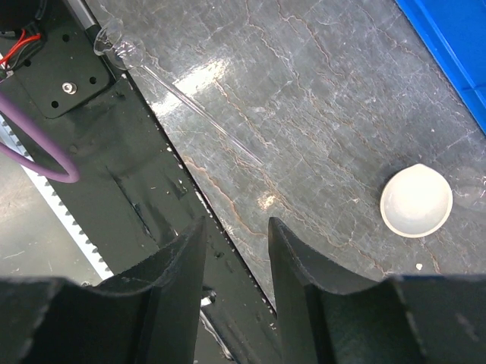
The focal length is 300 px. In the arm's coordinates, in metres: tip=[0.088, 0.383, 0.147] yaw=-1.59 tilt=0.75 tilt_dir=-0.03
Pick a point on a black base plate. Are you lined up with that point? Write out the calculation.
Black base plate: pixel (114, 152)
Spot straight below the gripper: (237, 187)
Offset right in the picture ~ -0.113 m
Offset up in the picture ~ 0.035 m
Picture right, in the arm's axes = (cos(yaw), sin(yaw)) = (cos(-1.59), sin(-1.59)) = (-0.019, -1.000)
Picture up, in the arm's axes = (-sin(yaw), cos(yaw)) = (1.000, -0.019)
Move = offset right * picture right + offset up * picture up = -0.113 * (-0.019, -1.000) + 0.035 * (1.000, -0.019) = (0.037, 0.112) m
Target = tip + move = (0.088, 0.383) + (0.037, 0.112) = (0.125, 0.495) m
Length of the move = sqrt(0.037**2 + 0.112**2) = 0.118 m
Lined up (within 0.02 m)? 0.118 >= 0.02, so no
